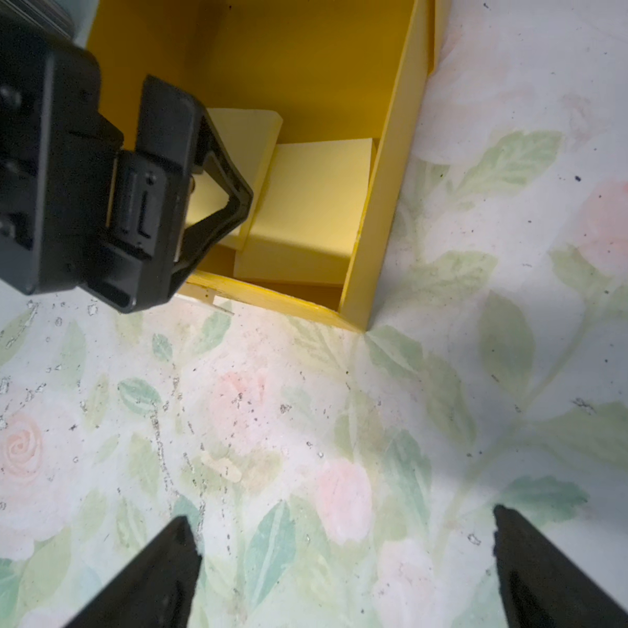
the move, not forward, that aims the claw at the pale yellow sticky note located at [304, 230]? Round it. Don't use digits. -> two centimetres left and four centimetres up
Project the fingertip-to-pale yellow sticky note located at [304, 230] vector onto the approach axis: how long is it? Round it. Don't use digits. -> fourteen centimetres
